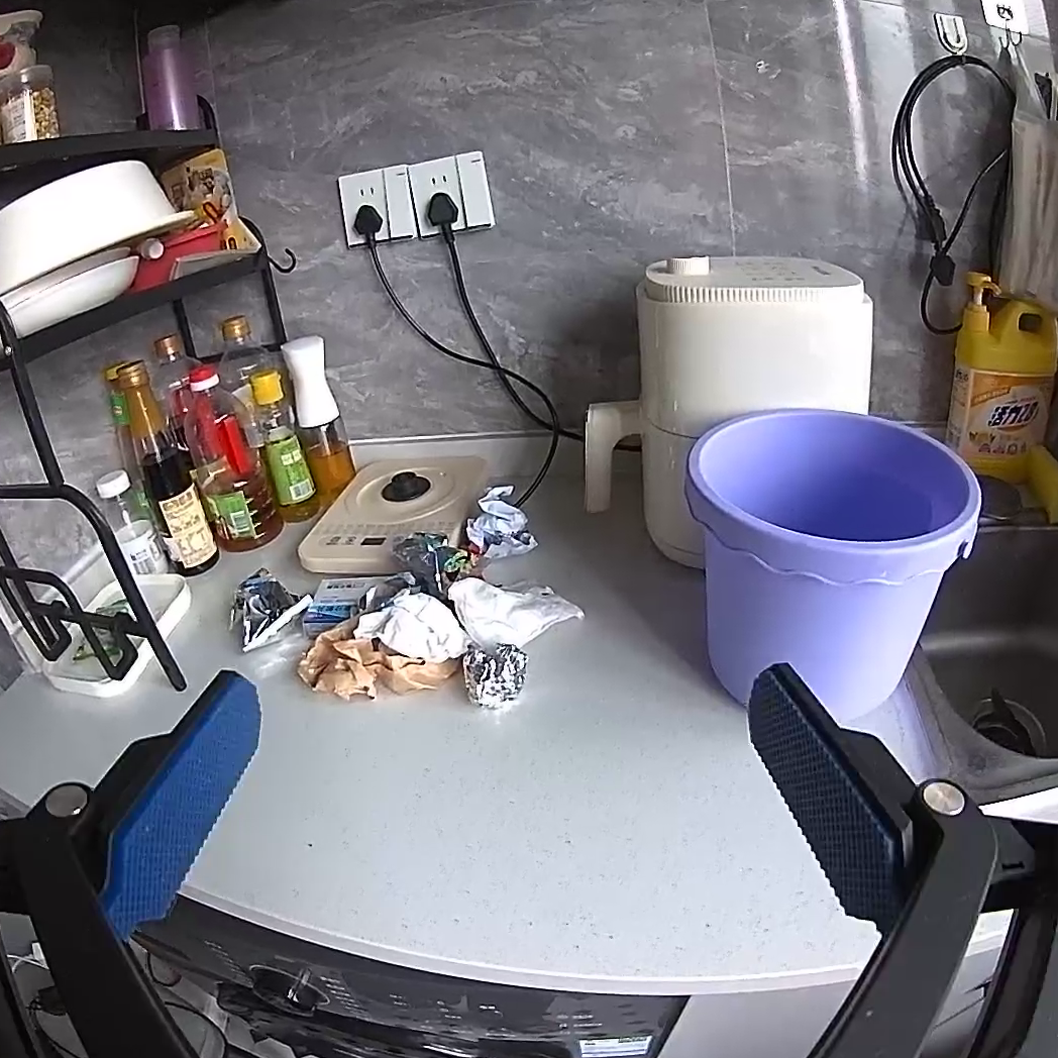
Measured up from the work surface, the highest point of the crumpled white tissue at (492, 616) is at 6 cm.
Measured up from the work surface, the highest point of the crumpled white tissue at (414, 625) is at 6 cm.
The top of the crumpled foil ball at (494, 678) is 4 cm above the work surface.
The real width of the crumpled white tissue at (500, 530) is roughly 6 cm.
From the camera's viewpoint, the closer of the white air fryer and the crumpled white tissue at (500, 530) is the white air fryer.
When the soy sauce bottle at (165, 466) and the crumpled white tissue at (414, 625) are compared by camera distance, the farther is the soy sauce bottle.
